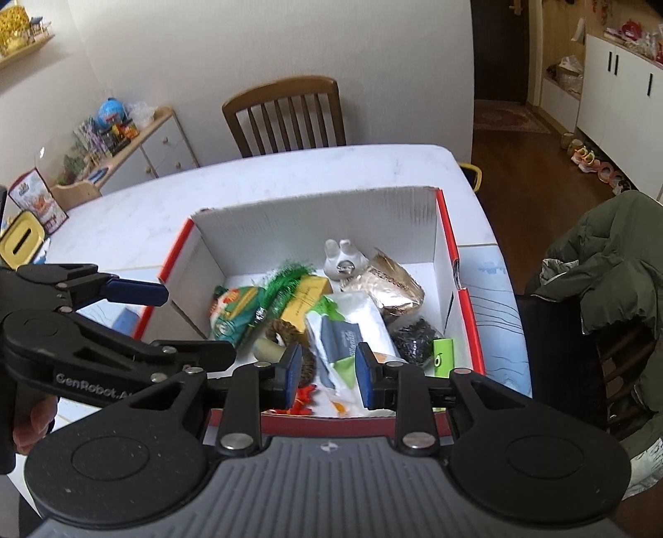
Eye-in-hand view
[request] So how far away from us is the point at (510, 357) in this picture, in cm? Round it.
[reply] 26 cm
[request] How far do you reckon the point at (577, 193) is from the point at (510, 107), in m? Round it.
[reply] 1.31 m
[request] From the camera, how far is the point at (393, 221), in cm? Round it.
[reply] 32 cm
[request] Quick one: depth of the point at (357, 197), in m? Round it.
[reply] 0.30 m
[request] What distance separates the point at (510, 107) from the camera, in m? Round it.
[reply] 2.22 m
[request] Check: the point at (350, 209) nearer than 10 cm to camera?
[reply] no
